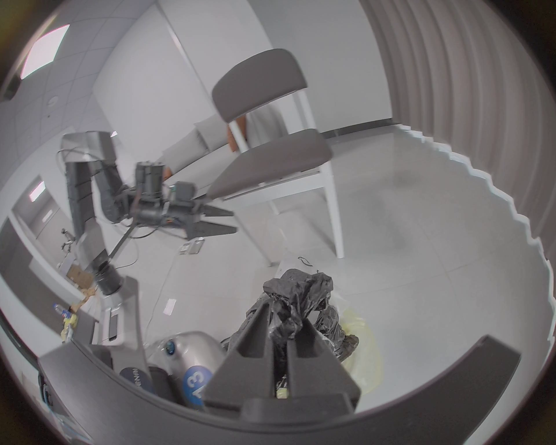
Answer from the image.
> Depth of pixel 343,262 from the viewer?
About 57.3 centimeters.
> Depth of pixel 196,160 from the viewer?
About 167.2 centimeters.
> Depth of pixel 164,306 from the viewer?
About 75.0 centimeters.
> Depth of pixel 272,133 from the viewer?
About 109.8 centimeters.
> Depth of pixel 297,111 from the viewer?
About 92.5 centimeters.
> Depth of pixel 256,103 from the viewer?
About 50.8 centimeters.
